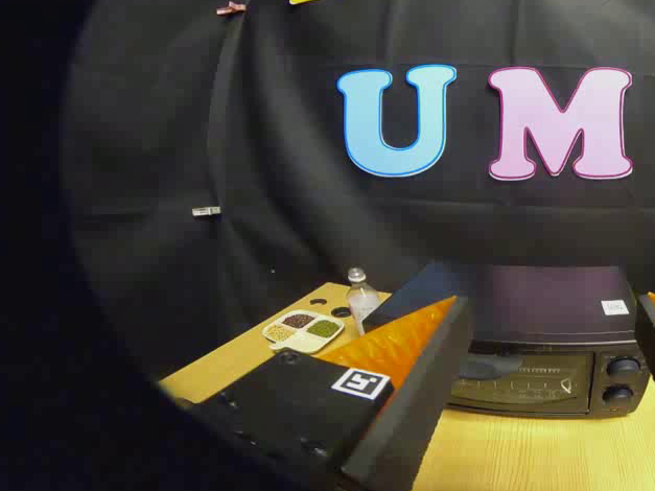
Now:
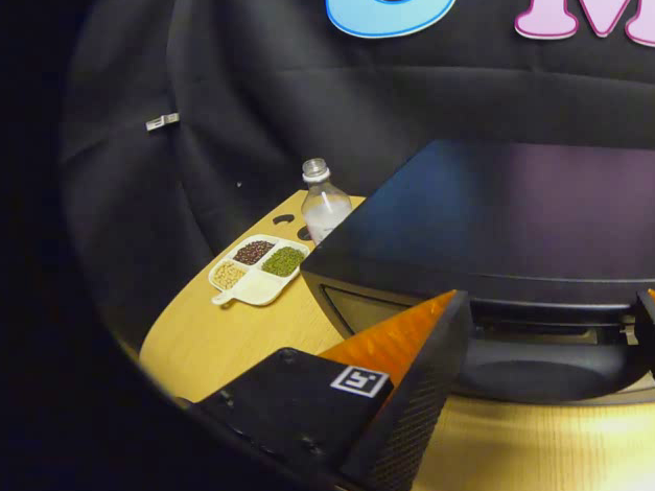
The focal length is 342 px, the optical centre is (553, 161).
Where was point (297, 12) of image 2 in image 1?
[320, 142]
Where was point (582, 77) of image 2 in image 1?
[543, 208]
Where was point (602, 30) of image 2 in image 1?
[554, 171]
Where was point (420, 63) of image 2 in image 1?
[421, 196]
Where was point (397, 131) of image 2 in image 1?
[405, 246]
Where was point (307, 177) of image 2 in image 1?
[351, 278]
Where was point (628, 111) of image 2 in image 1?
[580, 229]
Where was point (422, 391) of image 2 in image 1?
on the gripper
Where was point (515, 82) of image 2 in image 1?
[491, 211]
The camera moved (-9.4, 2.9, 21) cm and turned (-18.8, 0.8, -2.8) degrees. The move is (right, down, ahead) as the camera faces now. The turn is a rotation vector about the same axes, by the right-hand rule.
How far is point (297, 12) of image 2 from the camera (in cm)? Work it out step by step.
Same point in image 1: (320, 142)
Lens distortion: too large to triangulate
Estimated depth ≈ 47.0 cm
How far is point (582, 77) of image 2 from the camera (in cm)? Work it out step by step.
Same point in image 1: (543, 208)
Lens distortion: too large to triangulate
Estimated depth ≈ 61.5 cm
